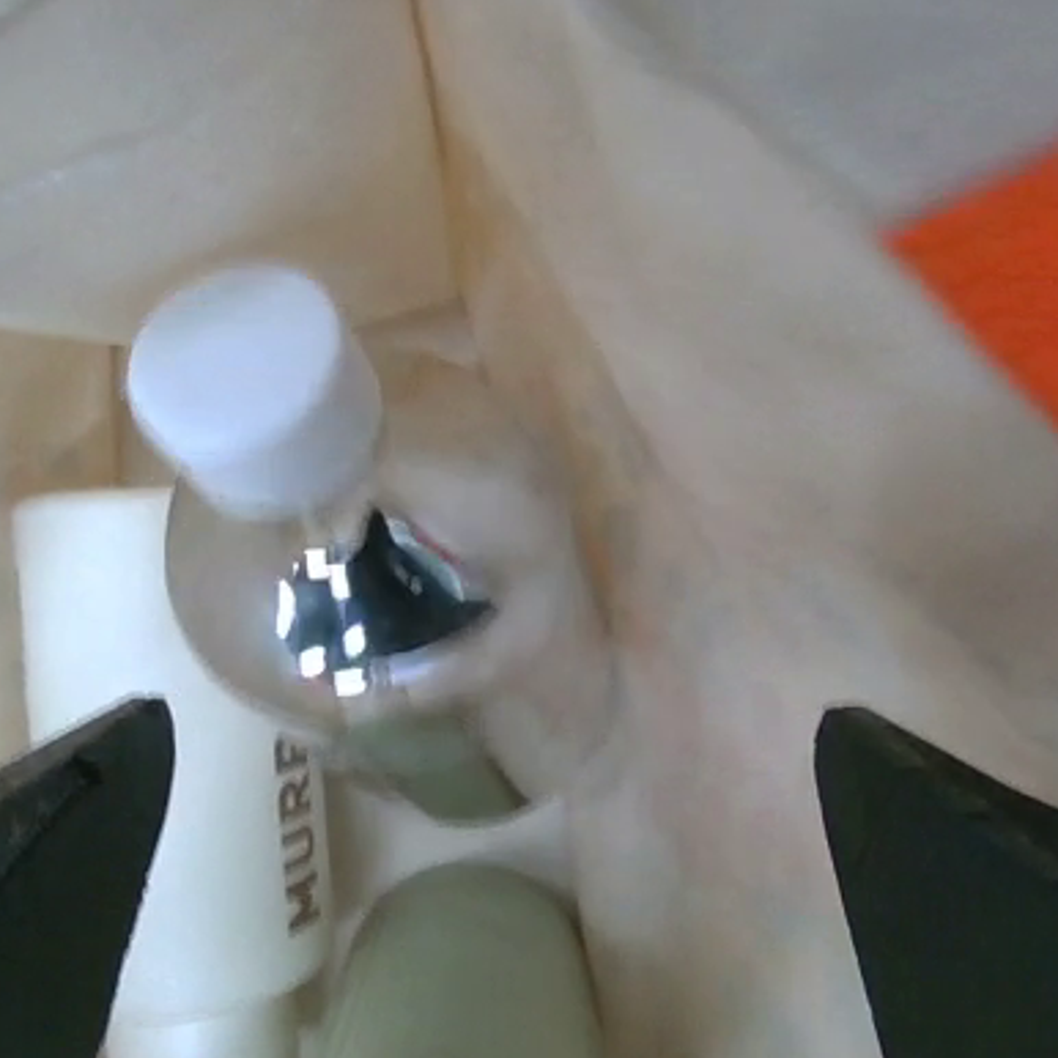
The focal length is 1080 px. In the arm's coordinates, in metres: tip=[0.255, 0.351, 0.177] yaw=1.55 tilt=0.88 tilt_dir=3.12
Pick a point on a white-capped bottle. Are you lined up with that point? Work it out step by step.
White-capped bottle: at (231, 936)
Going straight down, the gripper lands at: (499, 649)
Gap right in the image ≈ -0.062 m
Gap up in the image ≈ -0.063 m
Image right, in the arm's axes = (cos(yaw), sin(yaw)) = (cos(1.55), sin(1.55)) = (0.021, 1.000)
Image up, in the arm's axes = (-sin(yaw), cos(yaw)) = (-1.000, 0.021)
Move = gap right × image right + gap up × image up = -0.062 × (0.021, 1.000) + (-0.063) × (-1.000, 0.021) = (0.062, -0.063) m
Target = tip + move = (0.255, 0.351) + (0.062, -0.063) = (0.317, 0.288) m
Length of the move = √(0.062² + (-0.063)²) = 0.088 m
Lined up (within 0.02 m)? 0.088 ≥ 0.02, so no
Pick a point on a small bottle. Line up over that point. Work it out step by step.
Small bottle: at (376, 576)
Going straight down, the gripper lands at: (499, 649)
Gap right in the image ≈ -0.020 m
Gap up in the image ≈ 0.020 m
Image right, in the arm's axes = (cos(yaw), sin(yaw)) = (cos(1.55), sin(1.55)) = (0.021, 1.000)
Image up, in the arm's axes = (-sin(yaw), cos(yaw)) = (-1.000, 0.021)
Move = gap right × image right + gap up × image up = -0.020 × (0.021, 1.000) + 0.020 × (-1.000, 0.021) = (-0.020, -0.020) m
Target = tip + move = (0.255, 0.351) + (-0.020, -0.020) = (0.235, 0.331) m
Length of the move = √((-0.020)² + (-0.020)²) = 0.028 m
Already lined up (within 0.02 m)? 0.028 ≥ 0.02, so no
